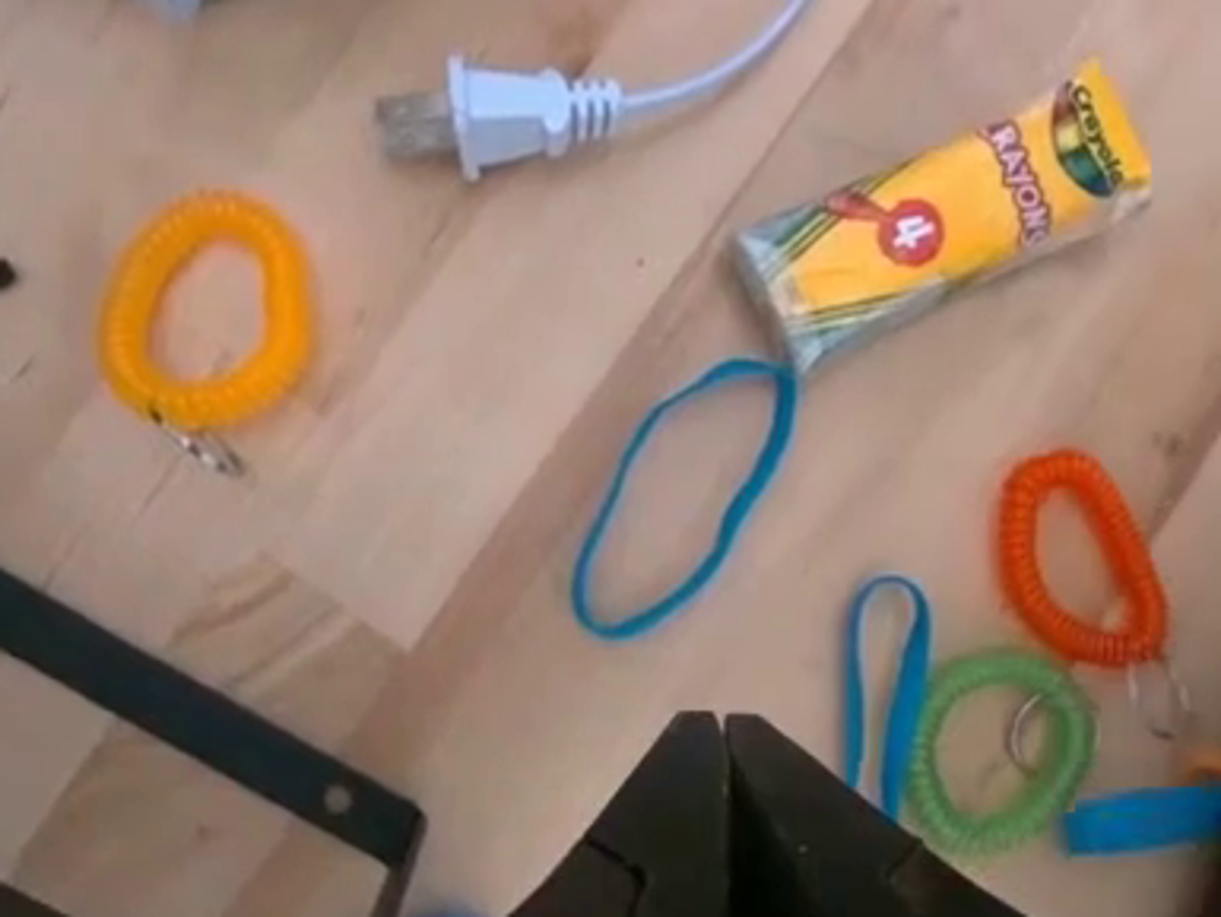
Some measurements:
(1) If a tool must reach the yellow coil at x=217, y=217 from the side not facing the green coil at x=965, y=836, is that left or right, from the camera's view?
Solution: Left
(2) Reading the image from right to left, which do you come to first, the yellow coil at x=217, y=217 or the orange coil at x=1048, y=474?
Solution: The orange coil
